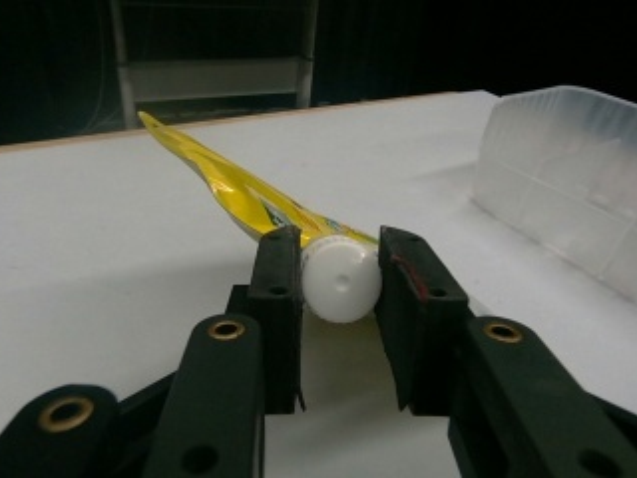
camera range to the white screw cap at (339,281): 101 mm
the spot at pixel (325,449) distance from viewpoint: 206 mm
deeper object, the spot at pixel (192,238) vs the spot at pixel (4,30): the spot at pixel (4,30)
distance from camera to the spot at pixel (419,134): 536 mm
